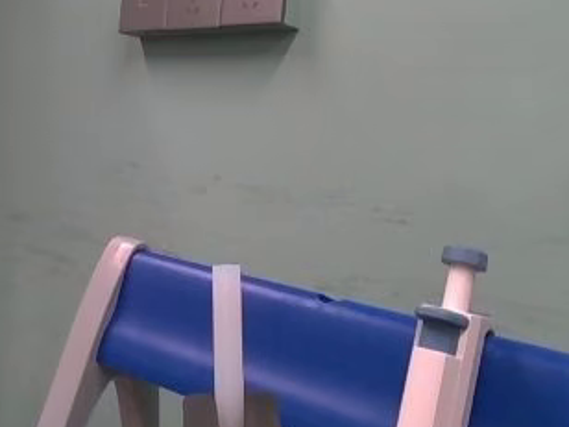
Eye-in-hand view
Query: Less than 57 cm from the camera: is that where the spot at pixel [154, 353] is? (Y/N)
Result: Y.
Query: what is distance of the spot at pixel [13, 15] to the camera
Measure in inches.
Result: It's about 44.4 in away.
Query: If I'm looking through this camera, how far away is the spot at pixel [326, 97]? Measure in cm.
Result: Estimated at 79.8 cm.
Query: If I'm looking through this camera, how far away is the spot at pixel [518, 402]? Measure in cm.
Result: That's 30.8 cm.
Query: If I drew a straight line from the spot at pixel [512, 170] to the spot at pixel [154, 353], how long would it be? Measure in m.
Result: Straight line: 0.416 m.
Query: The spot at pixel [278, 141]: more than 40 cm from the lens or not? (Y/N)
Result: Y.
